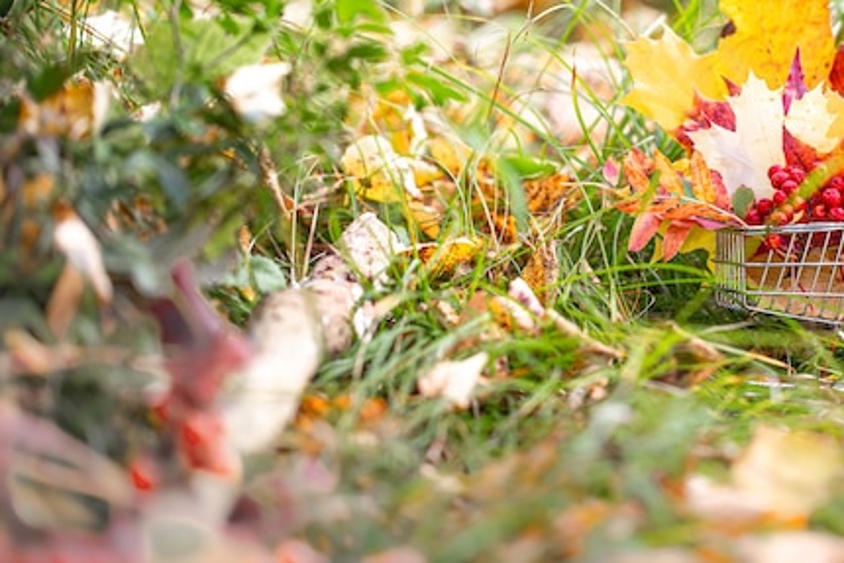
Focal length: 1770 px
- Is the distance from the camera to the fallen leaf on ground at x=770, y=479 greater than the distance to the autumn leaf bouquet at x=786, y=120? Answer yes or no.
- No
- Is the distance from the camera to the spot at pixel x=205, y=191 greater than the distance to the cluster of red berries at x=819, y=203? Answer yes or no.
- No
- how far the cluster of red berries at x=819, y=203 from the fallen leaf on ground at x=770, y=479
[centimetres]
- About 17.9 cm
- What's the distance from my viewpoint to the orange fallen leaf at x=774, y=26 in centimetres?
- About 71.2 cm
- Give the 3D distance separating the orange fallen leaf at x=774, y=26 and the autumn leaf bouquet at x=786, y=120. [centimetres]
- About 4.5 cm
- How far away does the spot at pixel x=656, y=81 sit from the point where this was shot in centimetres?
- About 70.7 cm
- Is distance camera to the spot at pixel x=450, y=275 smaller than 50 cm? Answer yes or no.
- No
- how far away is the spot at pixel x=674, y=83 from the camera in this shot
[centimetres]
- About 70.7 cm
